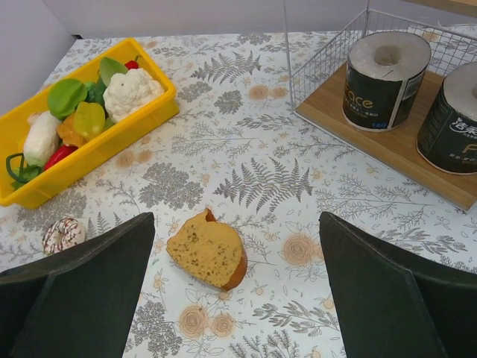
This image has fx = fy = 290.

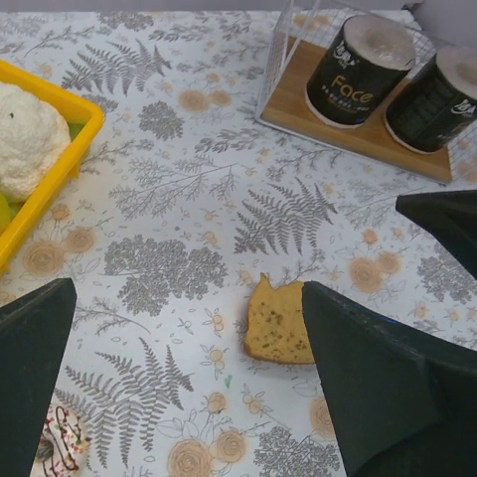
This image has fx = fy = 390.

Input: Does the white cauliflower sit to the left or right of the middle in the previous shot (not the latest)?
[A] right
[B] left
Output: B
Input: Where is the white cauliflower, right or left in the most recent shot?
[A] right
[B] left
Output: B
